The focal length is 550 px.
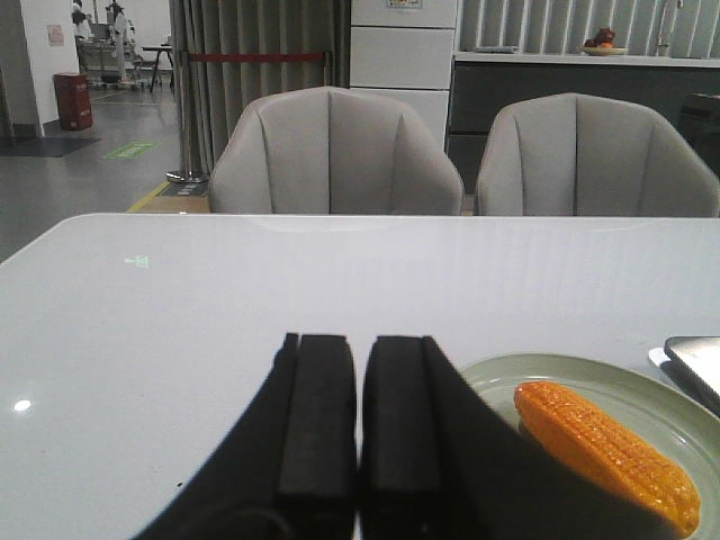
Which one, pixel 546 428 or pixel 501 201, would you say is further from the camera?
pixel 501 201

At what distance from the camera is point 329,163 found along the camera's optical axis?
1.170 meters

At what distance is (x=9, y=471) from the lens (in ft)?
1.171

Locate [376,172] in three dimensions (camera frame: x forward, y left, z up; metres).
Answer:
(1.147, -0.032, 0.151)

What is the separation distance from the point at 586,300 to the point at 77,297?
1.825 feet

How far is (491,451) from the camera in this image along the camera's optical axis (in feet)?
0.244

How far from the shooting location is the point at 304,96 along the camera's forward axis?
1.150 meters

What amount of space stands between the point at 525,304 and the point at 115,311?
0.433 metres

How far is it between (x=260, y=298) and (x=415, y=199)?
583 millimetres

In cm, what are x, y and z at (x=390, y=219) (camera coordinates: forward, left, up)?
(88.5, -4.8, 4.0)

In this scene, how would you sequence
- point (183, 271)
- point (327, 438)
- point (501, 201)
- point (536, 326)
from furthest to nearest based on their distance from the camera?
point (501, 201)
point (183, 271)
point (536, 326)
point (327, 438)

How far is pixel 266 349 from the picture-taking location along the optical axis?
506mm

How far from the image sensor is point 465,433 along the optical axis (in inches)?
3.07

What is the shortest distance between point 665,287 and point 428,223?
0.345m

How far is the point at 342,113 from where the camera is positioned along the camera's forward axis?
1.155 meters

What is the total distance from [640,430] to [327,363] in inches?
14.75

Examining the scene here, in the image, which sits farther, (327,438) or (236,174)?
(236,174)

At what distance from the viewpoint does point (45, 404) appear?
424mm

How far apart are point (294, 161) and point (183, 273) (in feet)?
1.699

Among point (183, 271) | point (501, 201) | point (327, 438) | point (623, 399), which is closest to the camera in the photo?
point (327, 438)

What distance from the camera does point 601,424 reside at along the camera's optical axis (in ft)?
1.128

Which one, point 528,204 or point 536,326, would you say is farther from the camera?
point 528,204

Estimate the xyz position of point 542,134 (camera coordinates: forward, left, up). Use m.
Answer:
(1.183, -0.388, 0.236)
